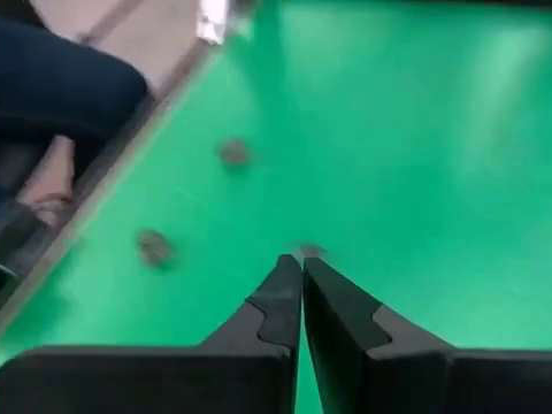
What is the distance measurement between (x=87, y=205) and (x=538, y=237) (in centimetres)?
32.9

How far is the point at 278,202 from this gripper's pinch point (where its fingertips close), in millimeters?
171

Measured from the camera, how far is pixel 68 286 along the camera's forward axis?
10.27 inches

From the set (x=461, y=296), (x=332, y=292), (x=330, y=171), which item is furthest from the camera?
(x=330, y=171)

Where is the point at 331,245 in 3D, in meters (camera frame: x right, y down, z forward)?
(0.038, 0.026, 0.256)

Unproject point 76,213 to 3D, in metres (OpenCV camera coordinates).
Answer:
(-0.162, 0.005, 0.298)

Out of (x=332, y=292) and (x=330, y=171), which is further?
(x=330, y=171)

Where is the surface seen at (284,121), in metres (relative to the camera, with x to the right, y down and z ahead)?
(0.007, -0.074, 0.324)

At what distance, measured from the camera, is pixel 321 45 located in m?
0.37

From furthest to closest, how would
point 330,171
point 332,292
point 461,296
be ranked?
point 330,171 > point 461,296 > point 332,292

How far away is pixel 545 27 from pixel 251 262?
1.131 ft

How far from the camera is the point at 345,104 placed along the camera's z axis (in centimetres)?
32.6

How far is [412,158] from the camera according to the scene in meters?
0.29

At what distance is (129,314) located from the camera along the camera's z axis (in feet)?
0.80

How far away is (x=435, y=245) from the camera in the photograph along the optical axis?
248mm

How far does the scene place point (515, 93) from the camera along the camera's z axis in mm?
308

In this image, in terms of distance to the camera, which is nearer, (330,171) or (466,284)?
(466,284)

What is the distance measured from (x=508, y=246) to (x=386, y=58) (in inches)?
8.02

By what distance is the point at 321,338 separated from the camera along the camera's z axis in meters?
0.08

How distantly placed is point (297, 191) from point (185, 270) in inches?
3.94

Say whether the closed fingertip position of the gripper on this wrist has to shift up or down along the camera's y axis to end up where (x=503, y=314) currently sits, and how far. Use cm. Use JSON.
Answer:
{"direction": "down", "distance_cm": 4.5}

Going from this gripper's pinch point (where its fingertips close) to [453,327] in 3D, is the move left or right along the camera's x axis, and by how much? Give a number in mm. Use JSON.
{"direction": "right", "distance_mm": 97}

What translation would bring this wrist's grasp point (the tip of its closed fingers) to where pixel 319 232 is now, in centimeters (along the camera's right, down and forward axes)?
(2.2, -0.1, 15.3)

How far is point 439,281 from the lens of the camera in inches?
9.31

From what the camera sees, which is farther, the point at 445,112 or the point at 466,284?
the point at 445,112

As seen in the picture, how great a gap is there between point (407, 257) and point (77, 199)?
26.1 centimetres

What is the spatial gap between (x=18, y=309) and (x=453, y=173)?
1.082 feet
